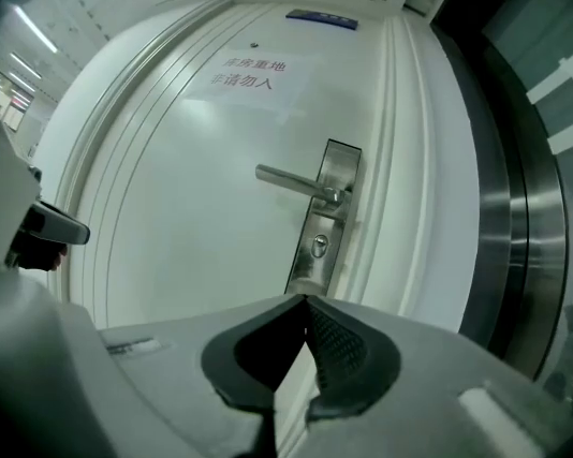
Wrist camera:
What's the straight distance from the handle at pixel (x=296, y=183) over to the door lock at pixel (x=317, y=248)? 11.2 centimetres.
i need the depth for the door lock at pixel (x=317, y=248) 26.4 centimetres.
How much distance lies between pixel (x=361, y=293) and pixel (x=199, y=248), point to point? 28.7 centimetres.
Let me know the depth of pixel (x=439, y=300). 20.6 centimetres.
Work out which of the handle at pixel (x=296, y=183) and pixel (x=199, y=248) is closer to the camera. The handle at pixel (x=296, y=183).
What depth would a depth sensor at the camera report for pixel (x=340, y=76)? 28.6 centimetres.
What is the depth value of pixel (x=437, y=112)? 22.1 centimetres.
